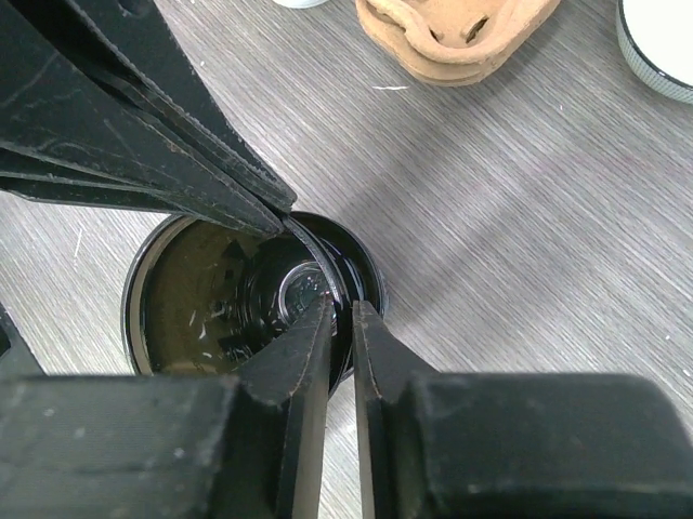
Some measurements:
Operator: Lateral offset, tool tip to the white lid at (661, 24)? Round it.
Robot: Right: 16cm
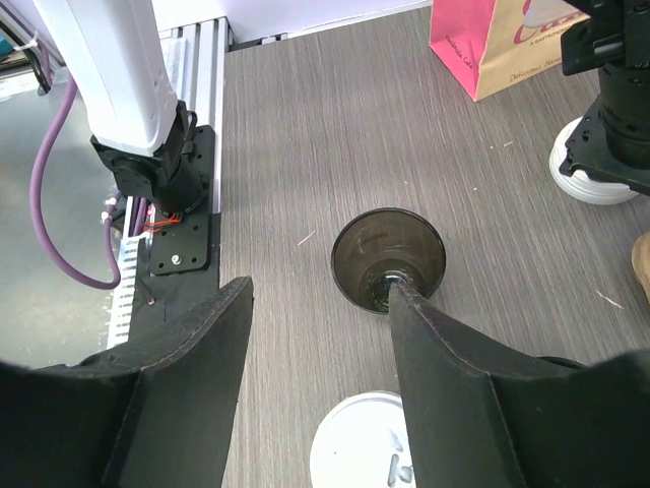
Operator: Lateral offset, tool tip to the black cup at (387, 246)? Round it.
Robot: Right: 6cm
